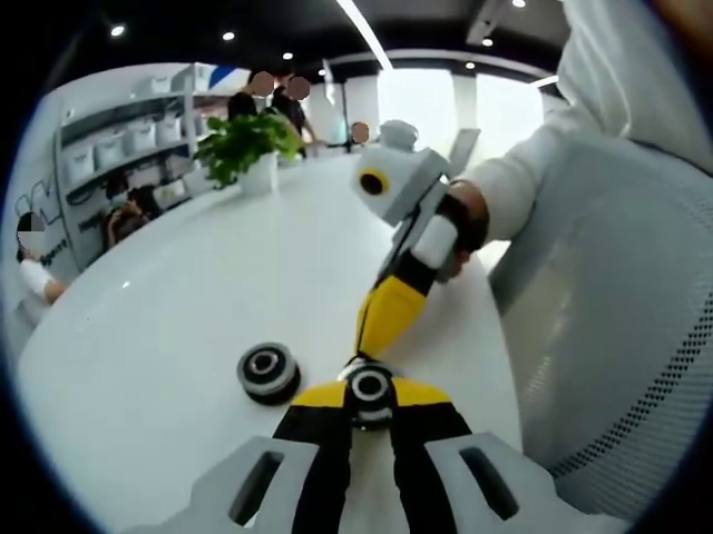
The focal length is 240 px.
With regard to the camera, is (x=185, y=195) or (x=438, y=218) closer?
(x=438, y=218)

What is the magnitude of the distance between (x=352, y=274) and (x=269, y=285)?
93 mm

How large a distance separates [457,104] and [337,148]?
11.770 feet

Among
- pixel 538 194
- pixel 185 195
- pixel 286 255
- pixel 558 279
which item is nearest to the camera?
pixel 558 279

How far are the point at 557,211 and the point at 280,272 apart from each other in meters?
0.305

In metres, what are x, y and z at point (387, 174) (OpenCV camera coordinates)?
(0.018, -0.079, 0.177)

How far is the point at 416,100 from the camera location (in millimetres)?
3770

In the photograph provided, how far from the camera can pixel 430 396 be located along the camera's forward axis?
3.43 inches

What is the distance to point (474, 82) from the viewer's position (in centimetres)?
320.8

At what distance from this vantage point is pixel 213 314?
20.6cm

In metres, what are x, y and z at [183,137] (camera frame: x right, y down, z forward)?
(-1.750, -1.315, 1.499)

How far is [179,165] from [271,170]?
7.329 ft

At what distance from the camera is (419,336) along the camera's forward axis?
0.173m

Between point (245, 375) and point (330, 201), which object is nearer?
point (245, 375)

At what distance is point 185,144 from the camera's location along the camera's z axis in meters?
1.512

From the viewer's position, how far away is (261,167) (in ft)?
2.121

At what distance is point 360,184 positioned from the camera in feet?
0.644

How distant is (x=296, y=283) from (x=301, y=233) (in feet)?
0.472

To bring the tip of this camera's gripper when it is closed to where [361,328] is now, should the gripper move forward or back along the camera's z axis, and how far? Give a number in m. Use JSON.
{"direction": "forward", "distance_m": 0.029}

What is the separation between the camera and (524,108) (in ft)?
10.099

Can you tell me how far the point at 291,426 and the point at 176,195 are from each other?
102.61 inches

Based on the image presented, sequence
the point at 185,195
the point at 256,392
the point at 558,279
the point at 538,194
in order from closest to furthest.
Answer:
the point at 256,392 < the point at 558,279 < the point at 538,194 < the point at 185,195

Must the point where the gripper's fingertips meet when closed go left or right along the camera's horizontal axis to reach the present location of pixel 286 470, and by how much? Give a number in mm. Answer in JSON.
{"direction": "left", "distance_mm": 24}

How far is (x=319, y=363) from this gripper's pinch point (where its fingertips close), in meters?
0.055

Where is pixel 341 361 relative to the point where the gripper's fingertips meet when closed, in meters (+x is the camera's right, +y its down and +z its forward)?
(-0.020, 0.003, 0.043)

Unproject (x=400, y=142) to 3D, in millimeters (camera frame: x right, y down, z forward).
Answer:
(30, -109, 175)

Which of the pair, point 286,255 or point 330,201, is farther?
point 330,201
